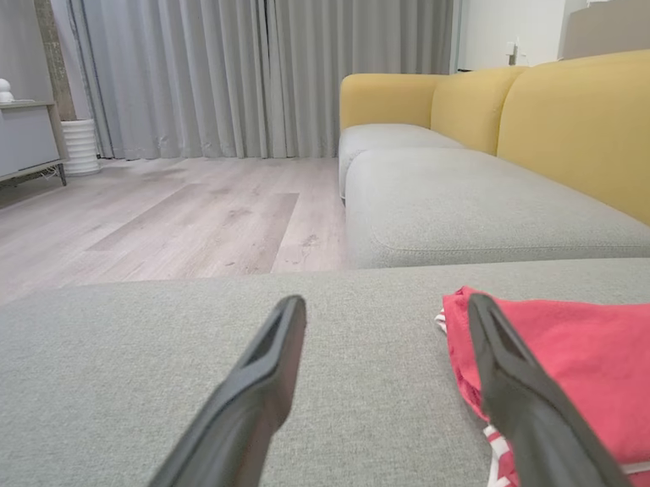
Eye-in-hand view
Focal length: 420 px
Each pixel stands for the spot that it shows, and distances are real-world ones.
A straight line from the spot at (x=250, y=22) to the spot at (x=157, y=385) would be 3.68 m long.
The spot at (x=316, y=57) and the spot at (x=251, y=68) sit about 0.54 m from each other.
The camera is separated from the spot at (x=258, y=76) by 3.57 m.
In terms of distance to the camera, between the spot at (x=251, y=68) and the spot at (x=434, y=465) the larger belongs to the spot at (x=251, y=68).
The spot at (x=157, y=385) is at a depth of 0.29 m.
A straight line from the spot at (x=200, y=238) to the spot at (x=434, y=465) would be 1.65 m long.
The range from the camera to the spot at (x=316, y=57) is 3.49 m.
